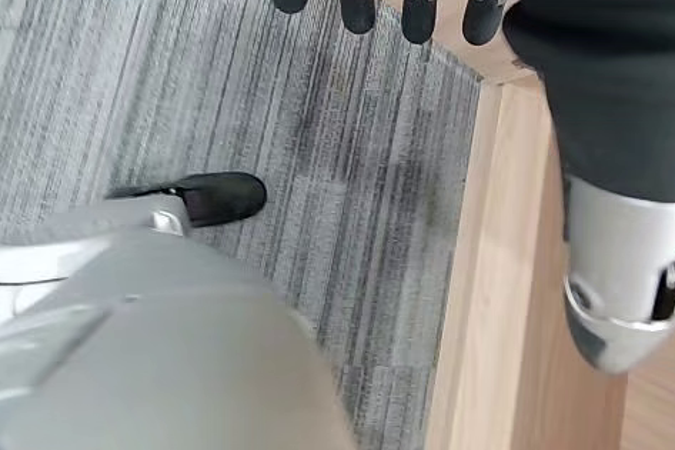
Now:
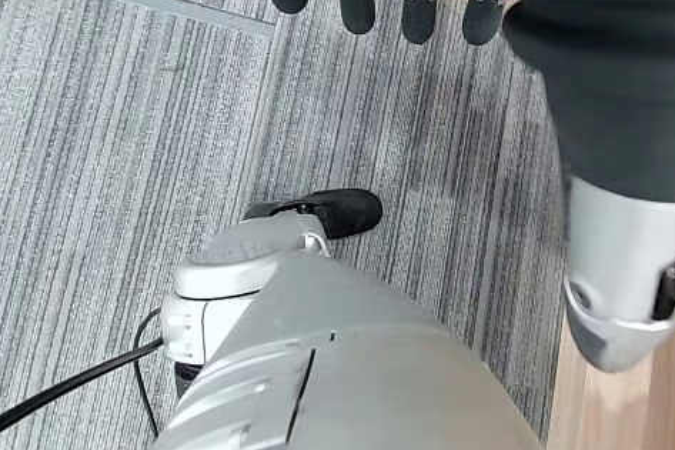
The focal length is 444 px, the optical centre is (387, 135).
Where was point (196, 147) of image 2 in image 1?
[43, 121]
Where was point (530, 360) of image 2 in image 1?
[415, 341]
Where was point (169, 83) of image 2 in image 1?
[9, 45]
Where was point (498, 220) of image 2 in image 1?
[389, 205]
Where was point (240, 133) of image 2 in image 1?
[99, 107]
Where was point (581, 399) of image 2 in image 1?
[458, 374]
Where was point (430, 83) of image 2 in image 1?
[323, 64]
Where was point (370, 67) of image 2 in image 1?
[258, 43]
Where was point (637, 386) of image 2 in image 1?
[509, 361]
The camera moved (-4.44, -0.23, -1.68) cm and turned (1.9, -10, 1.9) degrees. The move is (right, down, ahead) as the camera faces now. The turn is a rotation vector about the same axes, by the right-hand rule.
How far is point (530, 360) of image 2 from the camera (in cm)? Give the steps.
Match in image 1: (415, 341)
Lens distortion: small
With the camera's turn undone = (415, 341) rotated by (-1.9, 10, -1.9) degrees = (503, 363)
Shift in x = 503 − 530 = -27 px
Pixels from centre = 503 − 387 = 116 px
Depth = (focal length × move right − pixels from centre × move ahead) ÷ shift = (444 × (-4.44) − 116 × (-1.68)) ÷ (-27) = (-1971.36 − (-194.88)) ÷ (-27) = -1776.48 ÷ (-27) = 65.8 cm
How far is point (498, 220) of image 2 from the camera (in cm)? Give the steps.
Match in image 1: (389, 205)
Lens distortion: small
With the camera's turn undone = (389, 205) rotated by (-1.9, 10, -1.9) degrees = (470, 220)
Shift in x = 470 − 498 = -28 px
Pixels from centre = 470 − 387 = 83 px
Depth = (focal length × move right − pixels from centre × move ahead) ÷ shift = (444 × (-4.44) − 83 × (-1.68)) ÷ (-28) = (-1971.36 − (-139.44)) ÷ (-28) = -1831.92 ÷ (-28) = 65.4 cm
